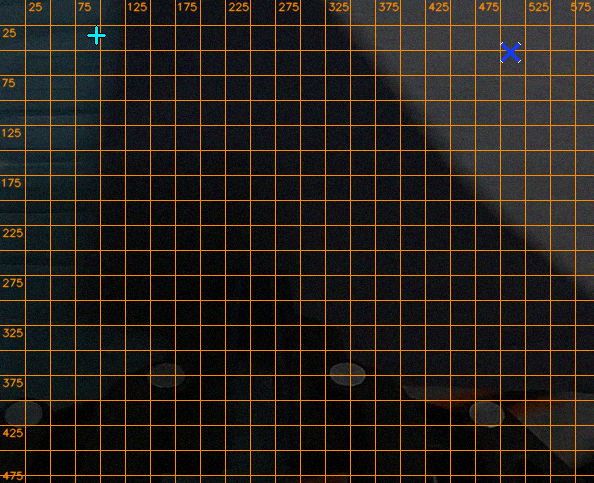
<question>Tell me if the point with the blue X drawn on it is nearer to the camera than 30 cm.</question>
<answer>Yes.</answer>
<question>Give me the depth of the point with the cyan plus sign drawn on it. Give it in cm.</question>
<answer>15</answer>
